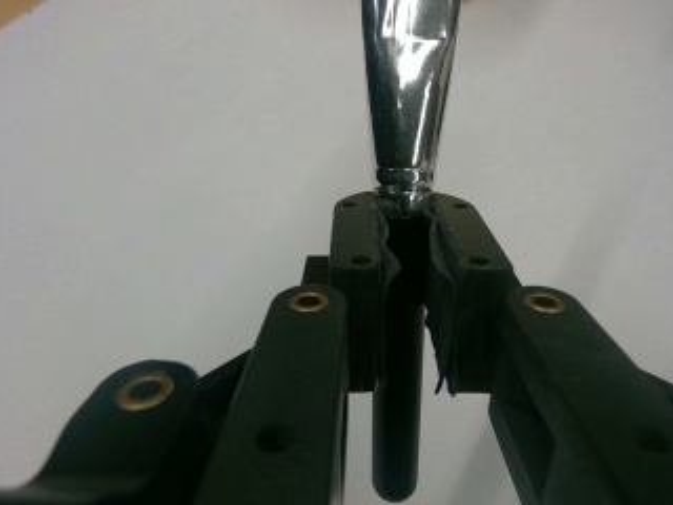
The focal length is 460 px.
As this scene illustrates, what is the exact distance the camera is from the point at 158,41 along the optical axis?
1.019 feet

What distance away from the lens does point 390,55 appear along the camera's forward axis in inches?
3.67

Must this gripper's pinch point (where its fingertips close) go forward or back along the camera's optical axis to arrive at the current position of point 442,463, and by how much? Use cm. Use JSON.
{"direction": "forward", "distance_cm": 5.2}

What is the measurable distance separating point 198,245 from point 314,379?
17.3cm

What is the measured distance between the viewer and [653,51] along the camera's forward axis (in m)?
0.263

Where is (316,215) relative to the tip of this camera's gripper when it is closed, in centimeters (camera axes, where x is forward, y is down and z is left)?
(11.4, -2.0, 2.8)

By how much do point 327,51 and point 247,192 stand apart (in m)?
0.117

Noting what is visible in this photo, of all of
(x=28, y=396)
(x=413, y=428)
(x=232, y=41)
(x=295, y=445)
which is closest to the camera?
(x=295, y=445)

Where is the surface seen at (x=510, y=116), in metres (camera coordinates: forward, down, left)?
(0.246, -0.075, -0.096)

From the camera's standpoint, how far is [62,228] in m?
0.236

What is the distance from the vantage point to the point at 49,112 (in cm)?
28.3

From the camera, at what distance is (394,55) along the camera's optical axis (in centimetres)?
9.3

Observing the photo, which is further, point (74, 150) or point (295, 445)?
point (74, 150)

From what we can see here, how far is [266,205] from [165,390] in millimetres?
173

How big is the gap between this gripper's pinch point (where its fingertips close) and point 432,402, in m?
0.087

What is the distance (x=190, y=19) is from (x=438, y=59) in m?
0.283

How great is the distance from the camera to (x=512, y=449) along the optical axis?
0.075 metres

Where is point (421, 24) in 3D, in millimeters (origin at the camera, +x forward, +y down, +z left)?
(91, -46, -17)

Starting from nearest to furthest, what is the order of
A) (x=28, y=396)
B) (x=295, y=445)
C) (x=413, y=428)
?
1. (x=295, y=445)
2. (x=413, y=428)
3. (x=28, y=396)

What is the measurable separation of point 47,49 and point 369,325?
0.338 metres

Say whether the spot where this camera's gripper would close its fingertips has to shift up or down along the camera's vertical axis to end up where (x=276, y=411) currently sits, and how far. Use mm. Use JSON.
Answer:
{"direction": "down", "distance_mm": 17}

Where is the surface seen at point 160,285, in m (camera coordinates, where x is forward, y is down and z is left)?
(0.213, 0.015, 0.079)

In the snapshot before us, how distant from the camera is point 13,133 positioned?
0.276 metres

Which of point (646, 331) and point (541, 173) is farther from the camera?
point (541, 173)

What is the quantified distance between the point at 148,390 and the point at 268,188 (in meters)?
0.181

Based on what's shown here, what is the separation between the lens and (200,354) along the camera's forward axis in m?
0.193
